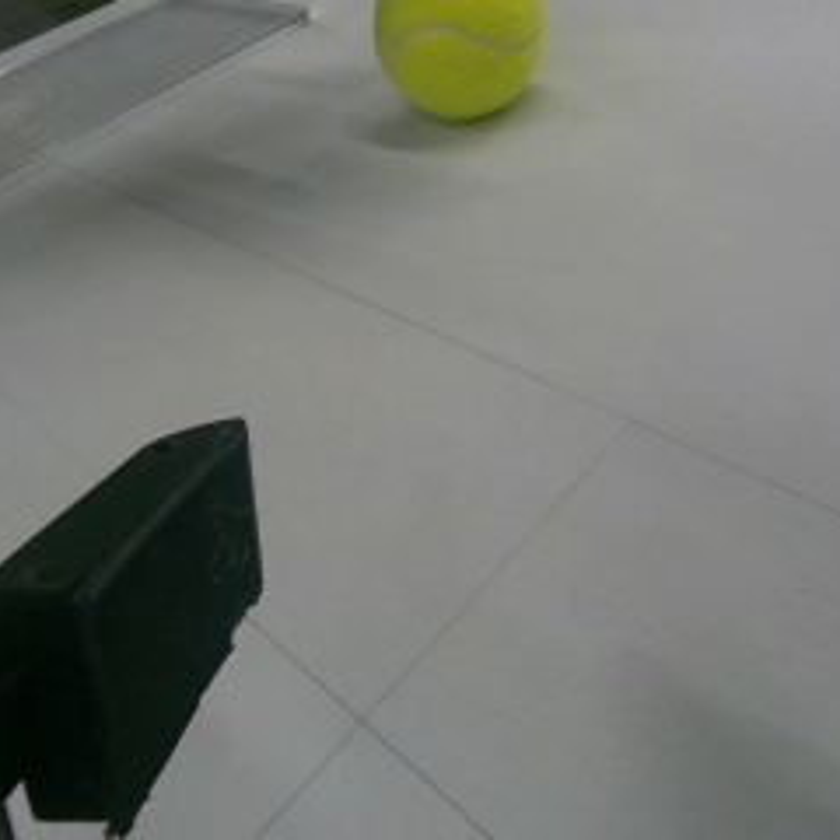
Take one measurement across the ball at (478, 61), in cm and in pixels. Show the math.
Real span ≈ 5.9 cm
Edge pixels: (383, 61), (537, 61)
Span in the image = 537 - 383 = 154 px
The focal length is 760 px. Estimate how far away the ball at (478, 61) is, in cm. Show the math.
Depth = focal length × real span / span in the image = 760 × 5.9 / 154 = 29.1 cm
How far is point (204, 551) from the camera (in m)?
0.080
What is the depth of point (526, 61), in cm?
29.1
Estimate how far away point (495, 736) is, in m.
0.142
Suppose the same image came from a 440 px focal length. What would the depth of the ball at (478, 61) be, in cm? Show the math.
Depth = focal length × real span / span in the image = 440 × 5.9 / 154 = 16.9 cm
